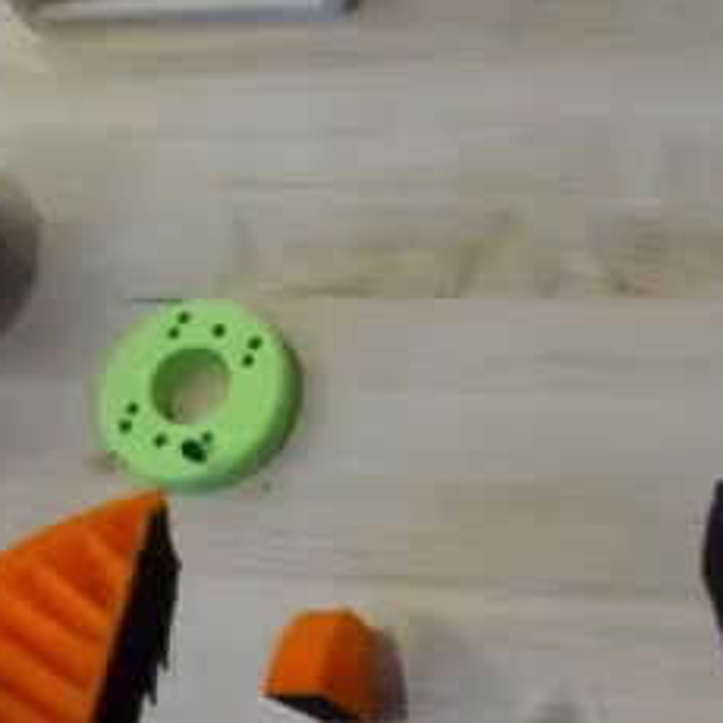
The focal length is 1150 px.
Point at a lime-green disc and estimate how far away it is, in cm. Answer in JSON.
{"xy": [196, 435], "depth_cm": 50.3}
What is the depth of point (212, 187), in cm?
57.1
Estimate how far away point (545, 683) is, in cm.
46.1
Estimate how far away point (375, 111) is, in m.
0.568
